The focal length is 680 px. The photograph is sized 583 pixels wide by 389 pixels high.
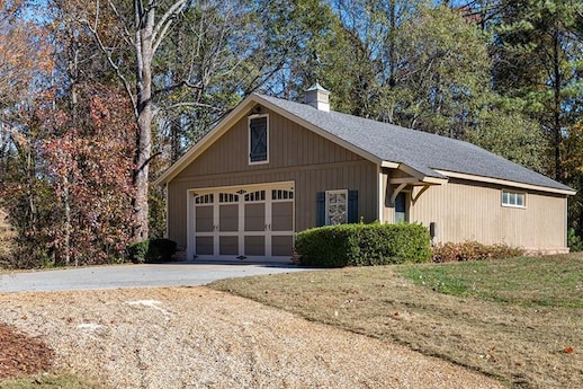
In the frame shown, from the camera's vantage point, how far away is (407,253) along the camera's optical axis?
15.6m

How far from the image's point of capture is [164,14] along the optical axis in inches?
976

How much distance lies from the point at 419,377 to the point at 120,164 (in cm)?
1823

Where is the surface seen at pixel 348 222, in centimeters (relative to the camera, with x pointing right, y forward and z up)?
(141, 1688, -70)

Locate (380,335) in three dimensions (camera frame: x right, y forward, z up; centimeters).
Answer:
(101, 767, -158)

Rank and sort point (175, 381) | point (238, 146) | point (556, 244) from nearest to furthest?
point (175, 381) → point (238, 146) → point (556, 244)

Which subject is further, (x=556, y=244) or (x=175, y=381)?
(x=556, y=244)

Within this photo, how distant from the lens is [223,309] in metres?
8.85

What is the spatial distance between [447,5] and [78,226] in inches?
779

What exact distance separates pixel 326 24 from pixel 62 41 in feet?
38.5

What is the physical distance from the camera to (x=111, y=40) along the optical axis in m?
25.3

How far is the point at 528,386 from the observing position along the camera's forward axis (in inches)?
234

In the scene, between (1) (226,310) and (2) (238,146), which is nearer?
(1) (226,310)

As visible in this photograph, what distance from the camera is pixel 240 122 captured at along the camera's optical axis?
65.3 ft

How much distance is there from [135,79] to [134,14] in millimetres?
2598

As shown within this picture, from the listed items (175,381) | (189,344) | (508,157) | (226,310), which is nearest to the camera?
(175,381)

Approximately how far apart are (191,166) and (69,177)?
15.2ft

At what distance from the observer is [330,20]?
30278mm

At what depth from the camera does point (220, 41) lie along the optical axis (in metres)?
26.3

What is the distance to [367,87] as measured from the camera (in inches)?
1198

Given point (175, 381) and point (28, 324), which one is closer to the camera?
point (175, 381)

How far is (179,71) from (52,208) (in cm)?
792

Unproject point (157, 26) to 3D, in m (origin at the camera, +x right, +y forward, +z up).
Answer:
(-4.55, 23.07, 5.67)
